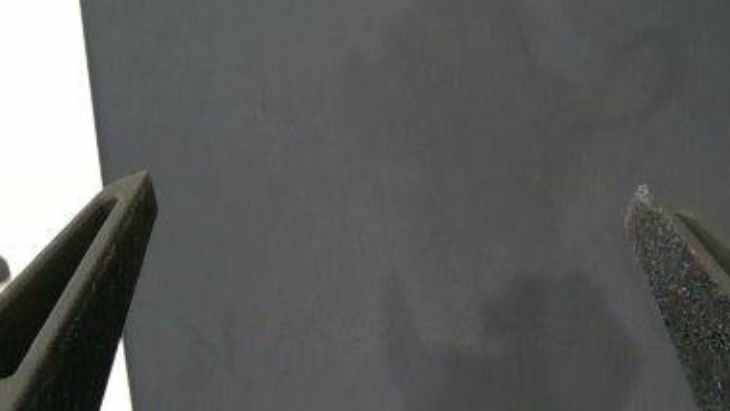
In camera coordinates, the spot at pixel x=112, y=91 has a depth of 410 mm.
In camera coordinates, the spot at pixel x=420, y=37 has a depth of 360 mm.
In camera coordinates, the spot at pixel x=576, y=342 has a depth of 330 mm.
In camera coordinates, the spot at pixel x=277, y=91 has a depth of 380 mm.
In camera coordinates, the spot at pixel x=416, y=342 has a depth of 351 mm.
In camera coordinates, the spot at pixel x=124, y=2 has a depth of 411 mm.
